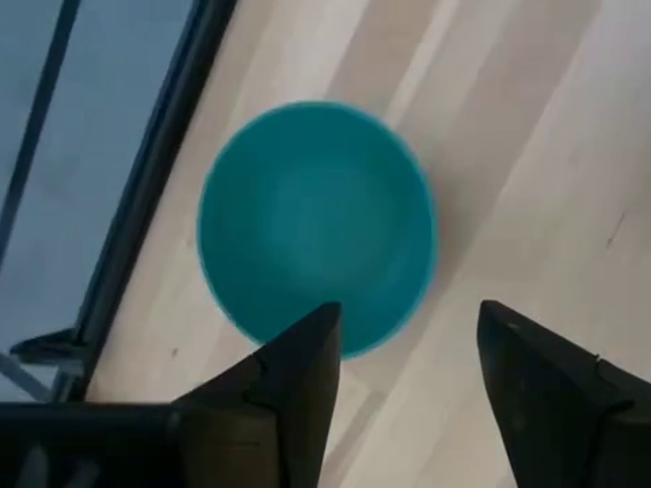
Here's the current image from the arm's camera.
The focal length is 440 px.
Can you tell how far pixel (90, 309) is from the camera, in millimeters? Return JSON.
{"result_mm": 414}
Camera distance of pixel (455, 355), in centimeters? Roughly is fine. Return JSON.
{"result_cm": 30}
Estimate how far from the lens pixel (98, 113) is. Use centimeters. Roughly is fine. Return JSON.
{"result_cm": 164}
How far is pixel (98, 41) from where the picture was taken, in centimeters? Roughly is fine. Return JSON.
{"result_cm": 162}
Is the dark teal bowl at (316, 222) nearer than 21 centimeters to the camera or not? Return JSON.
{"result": false}
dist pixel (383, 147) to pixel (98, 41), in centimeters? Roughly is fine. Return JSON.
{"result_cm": 172}
